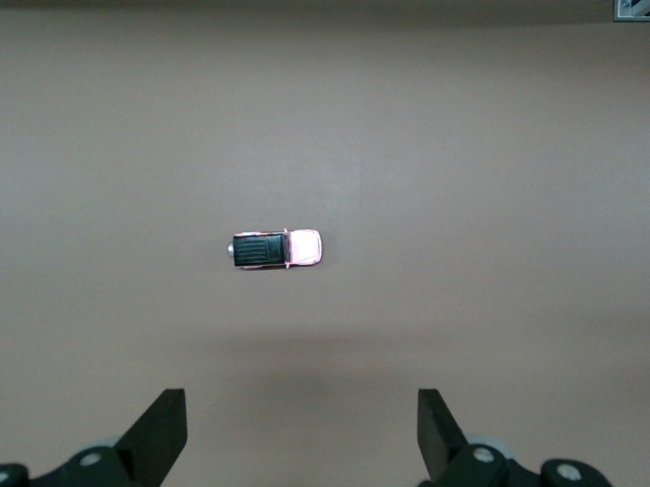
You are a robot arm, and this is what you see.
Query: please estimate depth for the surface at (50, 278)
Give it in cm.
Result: 59.1
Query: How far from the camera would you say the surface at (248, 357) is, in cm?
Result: 59.5
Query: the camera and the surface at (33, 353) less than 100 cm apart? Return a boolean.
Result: true
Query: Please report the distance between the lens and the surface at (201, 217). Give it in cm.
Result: 59.1
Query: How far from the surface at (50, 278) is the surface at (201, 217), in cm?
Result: 24.8
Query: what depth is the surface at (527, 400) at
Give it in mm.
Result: 598
